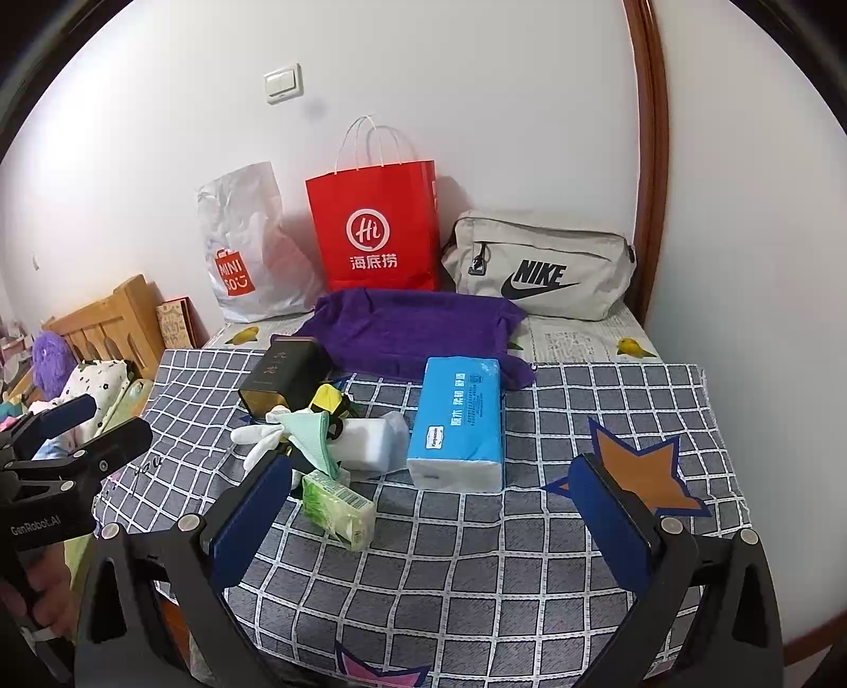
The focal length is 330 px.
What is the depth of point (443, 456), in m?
0.284
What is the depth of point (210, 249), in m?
0.519
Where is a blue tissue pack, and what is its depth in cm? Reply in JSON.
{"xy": [458, 423], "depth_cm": 30.9}
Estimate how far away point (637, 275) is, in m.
0.660
